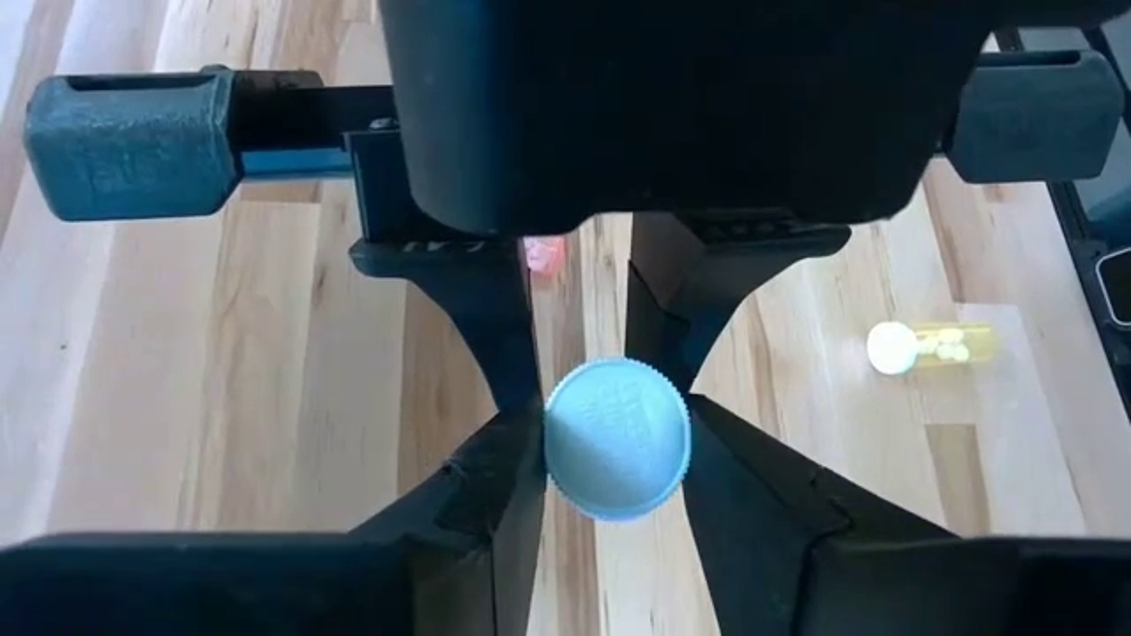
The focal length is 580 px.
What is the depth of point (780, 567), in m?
0.067
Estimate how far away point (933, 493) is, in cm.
28.7
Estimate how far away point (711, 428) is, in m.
0.088
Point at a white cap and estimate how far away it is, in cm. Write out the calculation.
Position in the image: (619, 421)
Edge pixels: (617, 359), (617, 520)
Span in the image = 520 − 359 = 161 px
Physical span ≈ 2.6 cm
Depth = focal length × physical span ÷ span in the image = 580 × 2.6 ÷ 161 = 9.4 cm
